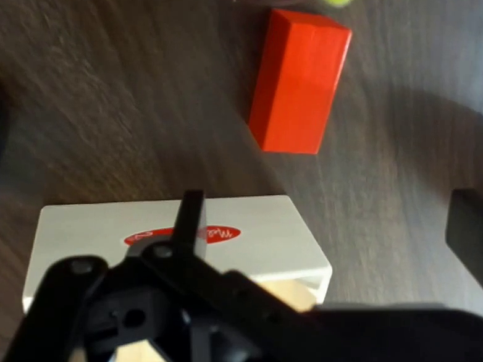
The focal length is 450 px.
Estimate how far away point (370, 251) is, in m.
0.311
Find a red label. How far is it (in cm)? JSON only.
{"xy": [218, 233], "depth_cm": 22.7}
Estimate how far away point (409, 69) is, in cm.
24.5
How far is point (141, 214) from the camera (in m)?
0.233
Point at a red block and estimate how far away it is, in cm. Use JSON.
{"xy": [306, 46], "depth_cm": 18.9}
